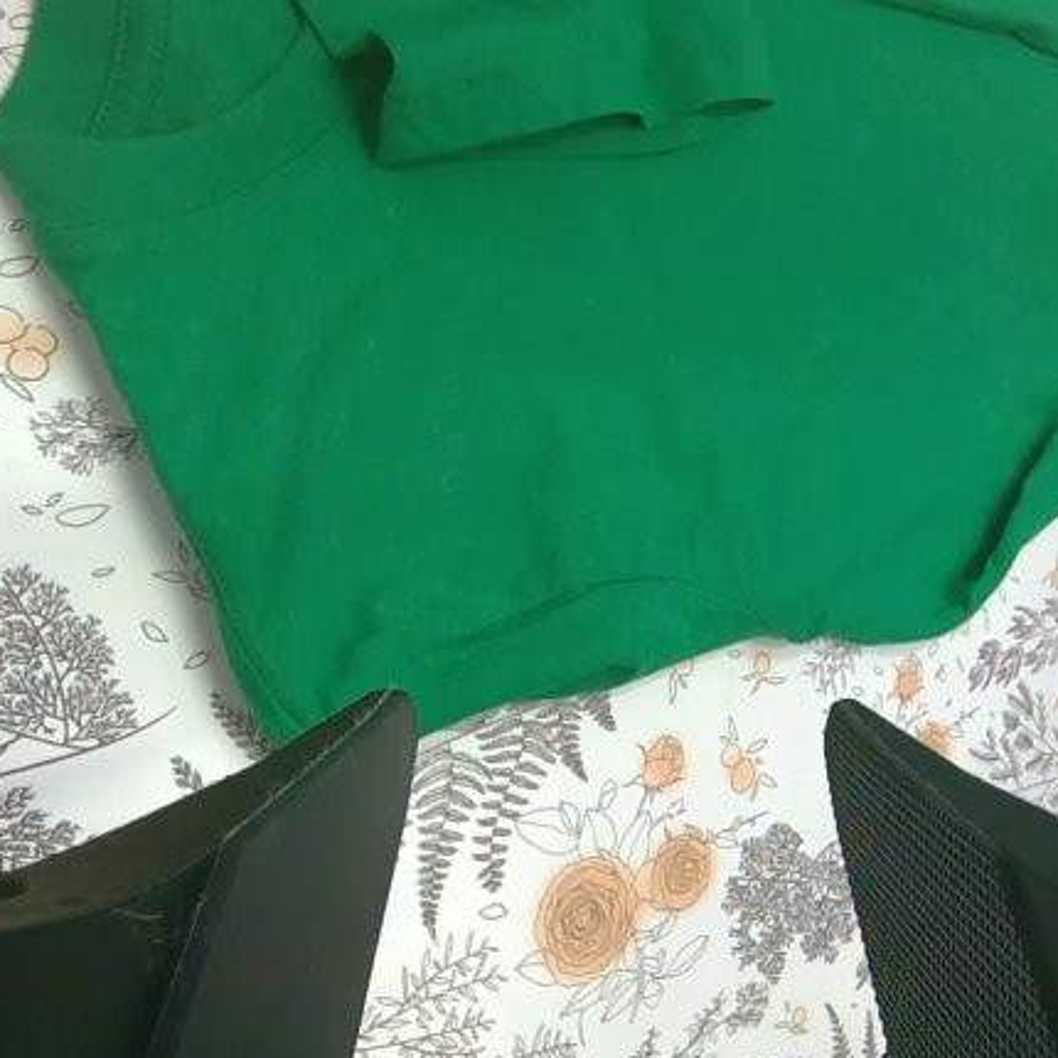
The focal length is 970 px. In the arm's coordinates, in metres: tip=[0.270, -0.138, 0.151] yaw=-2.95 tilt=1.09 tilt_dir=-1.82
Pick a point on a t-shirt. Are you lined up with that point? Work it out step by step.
T-shirt: pixel (572, 345)
Where the gripper would land if lowered vertically: (318, 689)
Gap right in the image ~ 0.081 m
Gap up in the image ~ 0.104 m
Image right, in the arm's axes = (cos(yaw), sin(yaw)) = (cos(-2.95), sin(-2.95)) = (-0.982, -0.190)
Image up, in the arm's axes = (-sin(yaw), cos(yaw)) = (0.190, -0.982)
Move = gap right * image right + gap up * image up = 0.081 * (-0.982, -0.190) + 0.104 * (0.190, -0.982) = (-0.060, -0.118) m
Target = tip + move = (0.270, -0.138) + (-0.060, -0.118) = (0.210, -0.256) m
Distance to move = sqrt((-0.060)**2 + (-0.118)**2) = 0.132 m
Lined up (within 0.02 m)? 0.132 >= 0.02, so no
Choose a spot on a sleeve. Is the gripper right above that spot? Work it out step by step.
Sleeve: pixel (488, 75)
Where the gripper would land if lowered vertically: (318, 689)
Gap right in the image ~ 0.039 m
Gap up in the image ~ 0.168 m
Image right, in the arm's axes = (cos(yaw), sin(yaw)) = (cos(-2.95), sin(-2.95)) = (-0.982, -0.190)
Image up, in the arm's axes = (-sin(yaw), cos(yaw)) = (0.190, -0.982)
Move = gap right * image right + gap up * image up = 0.039 * (-0.982, -0.190) + 0.168 * (0.190, -0.982) = (-0.006, -0.172) m
Target = tip + move = (0.270, -0.138) + (-0.006, -0.172) = (0.264, -0.310) m
Distance to move = sqrt((-0.006)**2 + (-0.172)**2) = 0.172 m
Lined up (within 0.02 m)? 0.172 >= 0.02, so no
